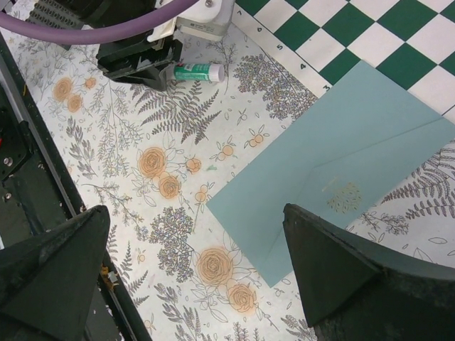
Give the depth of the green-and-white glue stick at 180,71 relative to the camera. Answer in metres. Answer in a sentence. In this image, the depth of the green-and-white glue stick at 180,71 is roughly 0.375m.
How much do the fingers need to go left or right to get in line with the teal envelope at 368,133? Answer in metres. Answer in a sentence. The lateral offset of the teal envelope at 368,133 from the gripper fingertips is 0.164m to the right.
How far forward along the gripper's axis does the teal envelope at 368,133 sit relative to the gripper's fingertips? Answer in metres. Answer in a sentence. The gripper's remaining advance to be level with the teal envelope at 368,133 is 0.135m.
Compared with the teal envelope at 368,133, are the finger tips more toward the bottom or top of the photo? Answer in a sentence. The finger tips are closer to the bottom edge than the teal envelope at 368,133.
